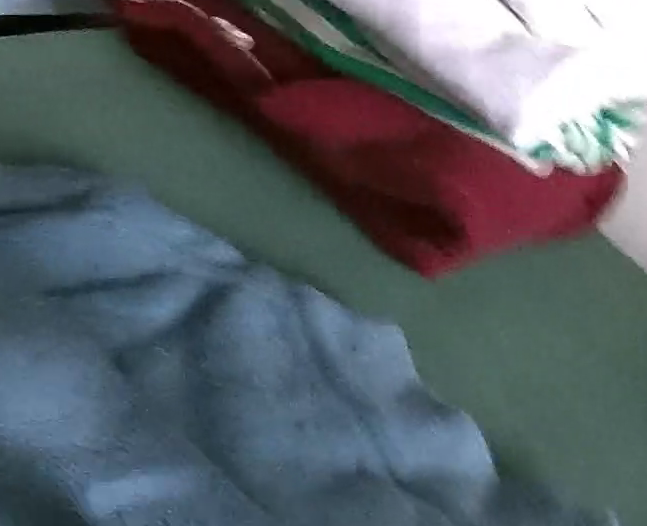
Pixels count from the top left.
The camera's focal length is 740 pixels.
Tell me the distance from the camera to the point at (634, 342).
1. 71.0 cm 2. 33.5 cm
2.

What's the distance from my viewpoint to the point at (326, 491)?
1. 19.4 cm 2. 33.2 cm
1.

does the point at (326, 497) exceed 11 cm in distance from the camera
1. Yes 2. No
1.

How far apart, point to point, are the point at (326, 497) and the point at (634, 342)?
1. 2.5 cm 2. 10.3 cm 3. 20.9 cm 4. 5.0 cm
3.

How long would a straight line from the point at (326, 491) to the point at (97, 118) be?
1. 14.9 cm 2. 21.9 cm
2.

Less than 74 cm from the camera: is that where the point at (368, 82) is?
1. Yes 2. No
1.

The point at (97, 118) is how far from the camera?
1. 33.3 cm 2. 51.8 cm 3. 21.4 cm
1.

